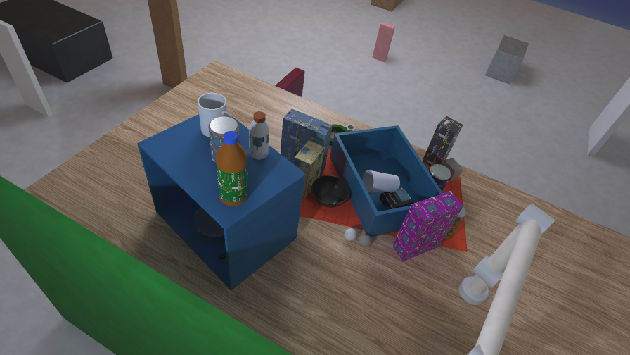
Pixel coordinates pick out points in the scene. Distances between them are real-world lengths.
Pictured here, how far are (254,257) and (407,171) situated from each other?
2.233 feet

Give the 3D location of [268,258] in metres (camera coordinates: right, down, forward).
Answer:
(-0.138, 0.244, 1.226)

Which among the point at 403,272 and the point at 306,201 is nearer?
the point at 403,272

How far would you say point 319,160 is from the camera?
4.464ft

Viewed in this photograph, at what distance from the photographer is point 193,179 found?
102.4 cm

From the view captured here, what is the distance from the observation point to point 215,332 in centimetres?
82.6

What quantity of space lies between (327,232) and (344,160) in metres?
0.262

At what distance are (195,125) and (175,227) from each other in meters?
0.333

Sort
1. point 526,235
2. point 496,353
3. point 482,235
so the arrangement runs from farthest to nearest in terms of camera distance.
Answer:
point 482,235, point 526,235, point 496,353

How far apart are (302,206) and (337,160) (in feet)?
0.754

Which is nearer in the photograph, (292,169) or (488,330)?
(488,330)

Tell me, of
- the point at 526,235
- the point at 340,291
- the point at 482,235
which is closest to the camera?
the point at 526,235

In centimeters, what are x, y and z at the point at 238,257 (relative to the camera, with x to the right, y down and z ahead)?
(-20.0, 20.9, 106.8)

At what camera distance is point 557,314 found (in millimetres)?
1223

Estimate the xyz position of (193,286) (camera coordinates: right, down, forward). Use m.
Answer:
(-0.344, 0.306, 1.151)

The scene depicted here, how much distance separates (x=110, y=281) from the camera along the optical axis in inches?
38.42

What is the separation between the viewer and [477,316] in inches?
46.77

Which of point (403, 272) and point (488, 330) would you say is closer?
point (488, 330)

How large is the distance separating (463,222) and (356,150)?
465 mm

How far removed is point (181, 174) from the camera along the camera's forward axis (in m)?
1.032

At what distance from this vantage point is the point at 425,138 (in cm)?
286.4

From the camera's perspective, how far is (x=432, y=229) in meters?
1.204

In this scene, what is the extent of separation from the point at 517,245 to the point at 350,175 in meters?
0.574
